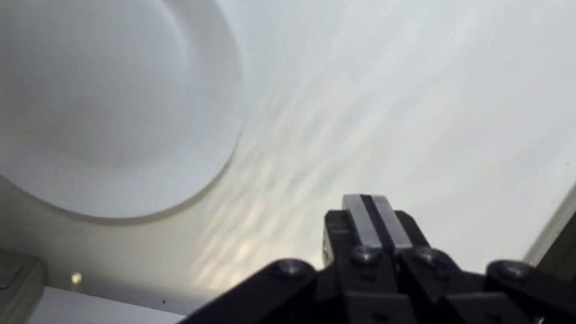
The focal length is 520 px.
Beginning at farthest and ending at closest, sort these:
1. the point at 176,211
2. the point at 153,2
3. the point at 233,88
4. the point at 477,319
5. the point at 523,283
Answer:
the point at 176,211 > the point at 233,88 > the point at 153,2 > the point at 523,283 > the point at 477,319

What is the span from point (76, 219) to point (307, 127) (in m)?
0.19

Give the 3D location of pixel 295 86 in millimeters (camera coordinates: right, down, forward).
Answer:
(4, -48, 331)

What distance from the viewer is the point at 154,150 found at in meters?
0.35

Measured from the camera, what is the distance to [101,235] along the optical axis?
1.264 feet

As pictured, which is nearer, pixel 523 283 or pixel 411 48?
pixel 523 283

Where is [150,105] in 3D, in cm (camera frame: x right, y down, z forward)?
(-9.0, -3.7, 33.5)

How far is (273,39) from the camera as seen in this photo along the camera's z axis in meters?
0.32

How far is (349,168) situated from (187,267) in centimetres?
14.8

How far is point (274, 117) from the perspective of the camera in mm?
341

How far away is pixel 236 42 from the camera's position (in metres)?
0.31

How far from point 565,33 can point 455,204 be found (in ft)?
0.42

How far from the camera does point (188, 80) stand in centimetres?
32.8

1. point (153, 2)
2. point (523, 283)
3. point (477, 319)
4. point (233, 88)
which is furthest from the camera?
point (233, 88)

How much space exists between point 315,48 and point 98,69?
0.14m

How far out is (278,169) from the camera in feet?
1.18

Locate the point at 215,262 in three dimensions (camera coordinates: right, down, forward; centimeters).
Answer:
(-5.6, 7.8, 39.7)

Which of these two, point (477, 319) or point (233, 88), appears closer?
point (477, 319)

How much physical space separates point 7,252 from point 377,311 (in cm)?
35.4

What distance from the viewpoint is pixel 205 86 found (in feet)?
1.08

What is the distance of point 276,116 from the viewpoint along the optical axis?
1.116 ft

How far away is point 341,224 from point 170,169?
8.67 inches
